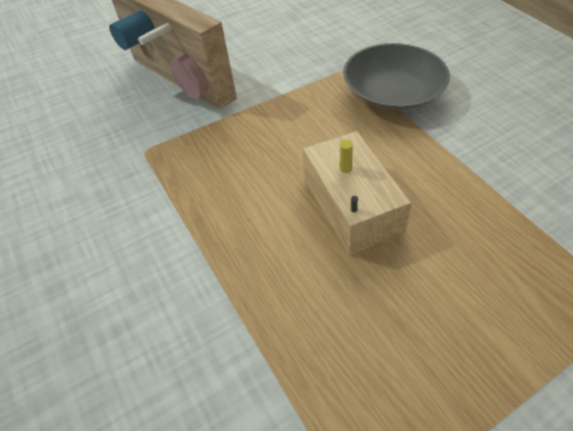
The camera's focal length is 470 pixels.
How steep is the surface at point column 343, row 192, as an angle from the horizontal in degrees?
0
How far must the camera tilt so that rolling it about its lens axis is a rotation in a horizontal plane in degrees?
39
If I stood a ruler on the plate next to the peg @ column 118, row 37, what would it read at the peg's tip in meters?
0.033
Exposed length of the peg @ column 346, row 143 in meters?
0.026
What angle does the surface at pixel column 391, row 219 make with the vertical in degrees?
0
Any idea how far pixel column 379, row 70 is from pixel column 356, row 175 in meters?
0.193
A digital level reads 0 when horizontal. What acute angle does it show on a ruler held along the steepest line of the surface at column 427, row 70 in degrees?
42
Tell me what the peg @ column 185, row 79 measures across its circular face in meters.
0.042
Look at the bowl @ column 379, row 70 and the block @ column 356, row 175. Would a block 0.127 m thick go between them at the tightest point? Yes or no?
No.
